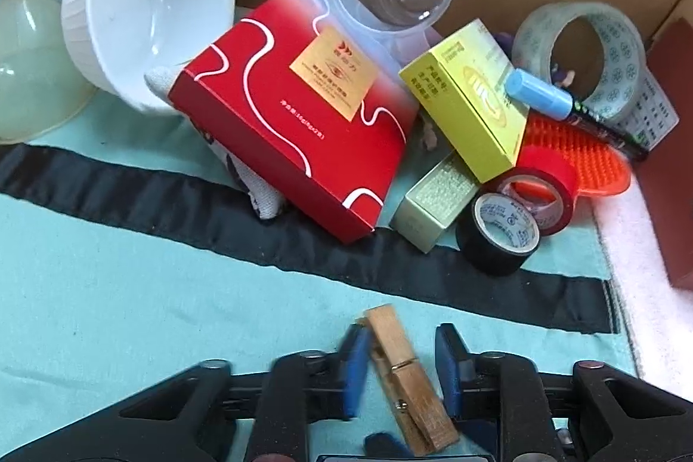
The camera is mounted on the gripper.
depth of the tape roll at pixel x=497, y=234:
220 mm
depth of the red box at pixel x=334, y=166:
181 mm
the tape roll at pixel x=497, y=234 width (real):
37 mm
